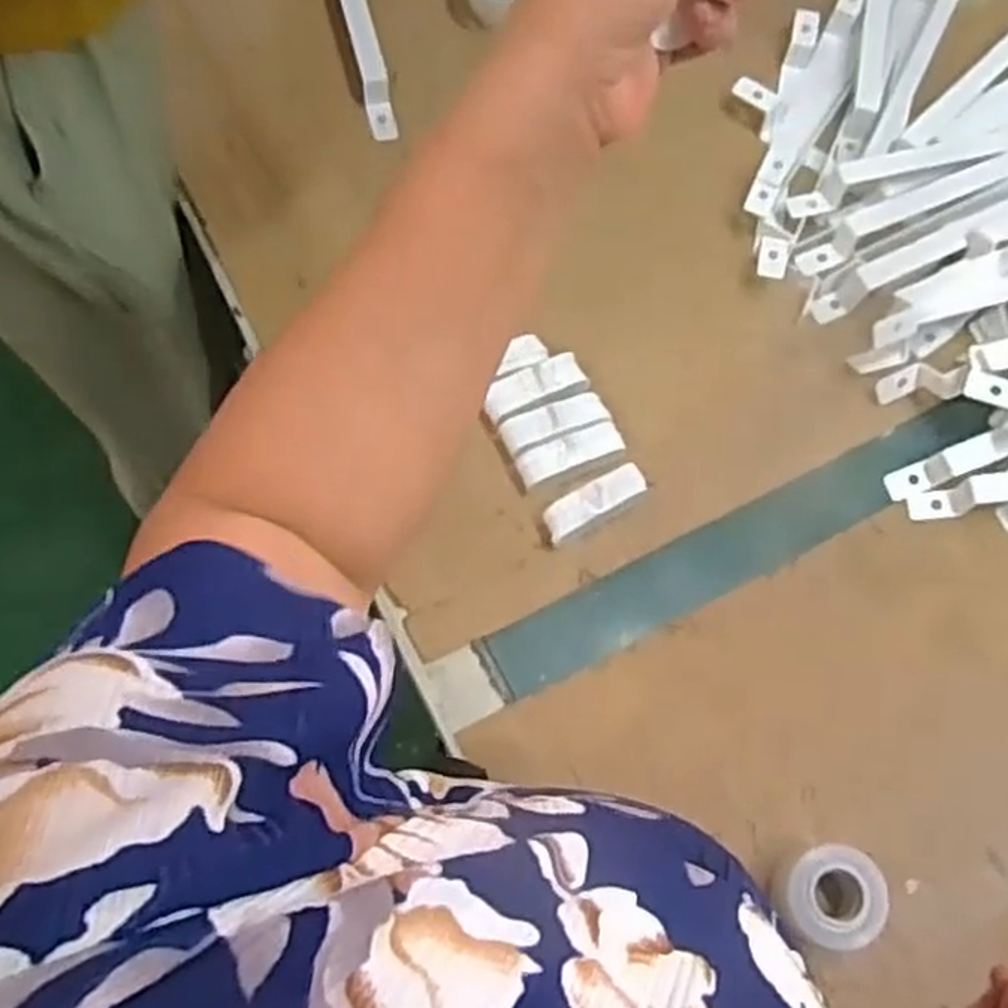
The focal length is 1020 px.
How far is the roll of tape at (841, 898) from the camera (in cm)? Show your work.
Edge pixels: (780, 898), (889, 898)
Actual size ~ 6.6 cm
Size in the image = 889 - 780 = 109 px
Distance from the camera = focal length * actual size / size in the image = 1020 * 6.6 / 109 = 61.8 cm
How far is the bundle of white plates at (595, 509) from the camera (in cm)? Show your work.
Edge pixels: (545, 529), (642, 473)
Actual size ~ 7.8 cm
Size in the image = sqrt((642 - 545)**2 + (529 - 473)**2) = 112 px
Distance from the camera = focal length * actual size / size in the image = 1020 * 7.8 / 112 = 71.0 cm
